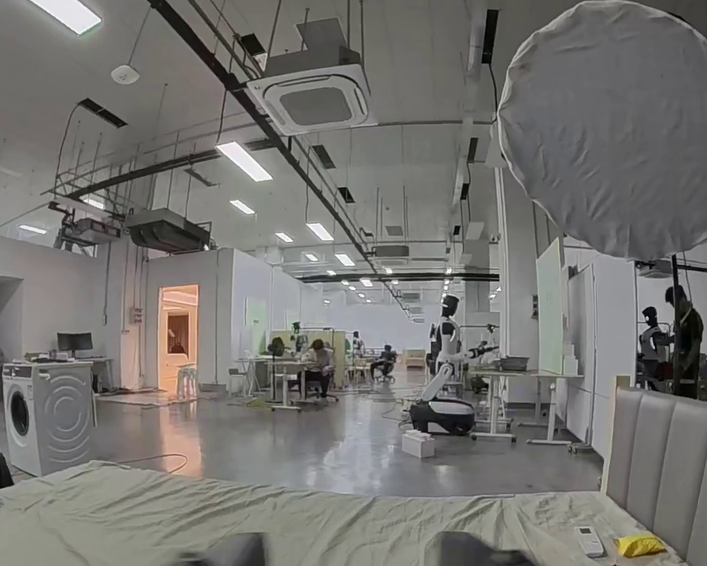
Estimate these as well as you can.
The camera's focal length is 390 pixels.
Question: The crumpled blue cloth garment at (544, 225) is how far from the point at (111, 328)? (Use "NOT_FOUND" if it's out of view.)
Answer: NOT_FOUND

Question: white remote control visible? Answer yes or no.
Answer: yes

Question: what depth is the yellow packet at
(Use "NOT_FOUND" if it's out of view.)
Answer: 0.56 meters

